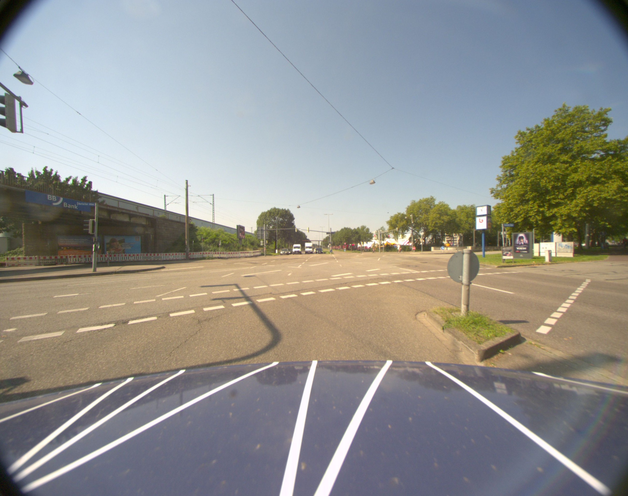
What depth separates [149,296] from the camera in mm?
7748

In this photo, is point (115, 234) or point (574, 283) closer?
point (574, 283)

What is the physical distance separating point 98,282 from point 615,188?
134ft

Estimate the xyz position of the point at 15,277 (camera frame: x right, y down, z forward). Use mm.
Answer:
(-16488, 1481, 12117)

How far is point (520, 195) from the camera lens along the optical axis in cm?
2697

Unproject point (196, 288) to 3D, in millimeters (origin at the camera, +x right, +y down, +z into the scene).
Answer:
(-4904, 1565, 9144)

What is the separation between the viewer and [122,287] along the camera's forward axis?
9717mm

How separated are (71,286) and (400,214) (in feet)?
234

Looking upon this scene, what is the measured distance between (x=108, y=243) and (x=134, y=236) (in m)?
2.72

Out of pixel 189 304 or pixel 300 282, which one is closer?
pixel 189 304

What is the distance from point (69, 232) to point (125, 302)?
3031 centimetres

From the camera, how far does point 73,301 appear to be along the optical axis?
23.9 ft

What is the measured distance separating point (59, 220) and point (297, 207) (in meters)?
29.4

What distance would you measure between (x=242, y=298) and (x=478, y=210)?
25.3m

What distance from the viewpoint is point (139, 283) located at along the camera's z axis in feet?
34.8

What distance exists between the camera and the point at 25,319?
216 inches

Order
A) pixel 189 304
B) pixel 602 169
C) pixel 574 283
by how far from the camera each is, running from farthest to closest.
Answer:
pixel 602 169
pixel 574 283
pixel 189 304

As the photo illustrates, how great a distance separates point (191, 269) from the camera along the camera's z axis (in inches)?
660

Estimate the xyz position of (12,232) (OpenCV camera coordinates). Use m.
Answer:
(-50.23, -2.92, 36.56)

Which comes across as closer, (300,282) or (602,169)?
(300,282)

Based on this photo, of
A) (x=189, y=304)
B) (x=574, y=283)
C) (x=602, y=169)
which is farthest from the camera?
(x=602, y=169)

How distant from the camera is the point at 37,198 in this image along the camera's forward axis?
58.3 feet

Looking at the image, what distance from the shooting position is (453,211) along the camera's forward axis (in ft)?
233
